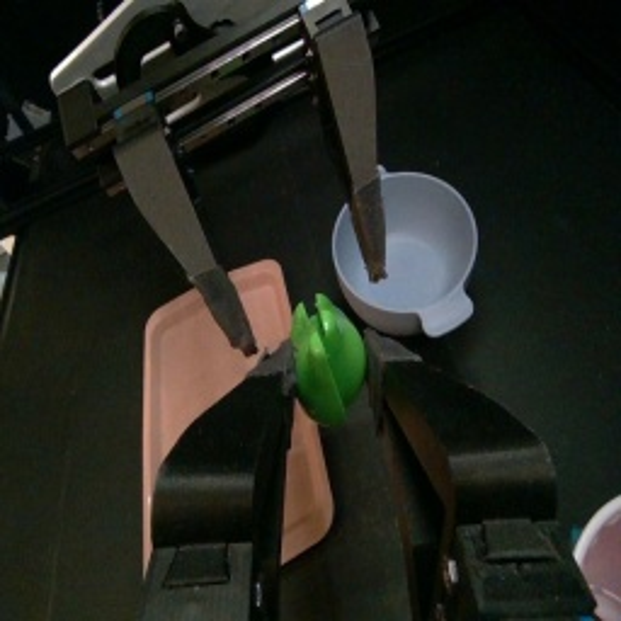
1. is point <539, 340> nearer to camera compared to point <224, 357>
Yes
2. Where along the depth axis is point <544, 146>, counting from the camera? In millimeters, please. A rough figure will do. Spell it out.
Four hundred three millimetres
3. depth of point <49, 367>
In millimeters, please. A rough figure will do. Spell it out.
Three hundred ninety-four millimetres
